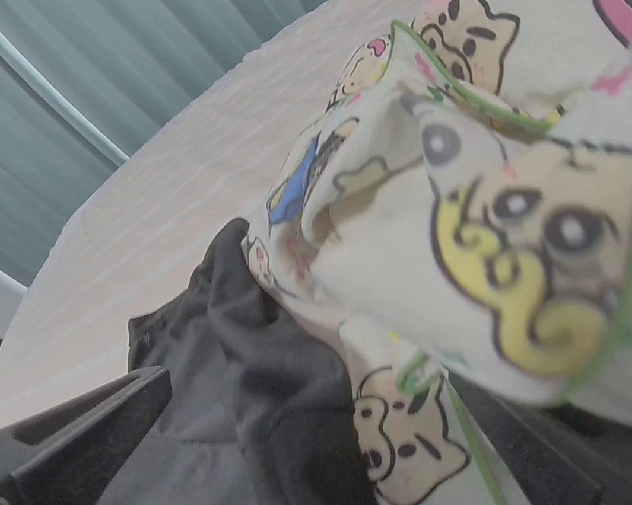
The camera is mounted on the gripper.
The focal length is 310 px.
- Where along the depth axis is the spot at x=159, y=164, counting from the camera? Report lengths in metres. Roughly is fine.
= 0.57
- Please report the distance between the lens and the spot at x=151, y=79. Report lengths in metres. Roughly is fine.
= 1.07
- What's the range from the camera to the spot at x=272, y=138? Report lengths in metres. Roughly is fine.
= 0.31
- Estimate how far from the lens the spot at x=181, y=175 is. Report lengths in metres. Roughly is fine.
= 0.43
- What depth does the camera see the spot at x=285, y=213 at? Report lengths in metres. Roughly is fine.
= 0.12
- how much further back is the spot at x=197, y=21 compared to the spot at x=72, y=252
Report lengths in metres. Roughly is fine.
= 0.28
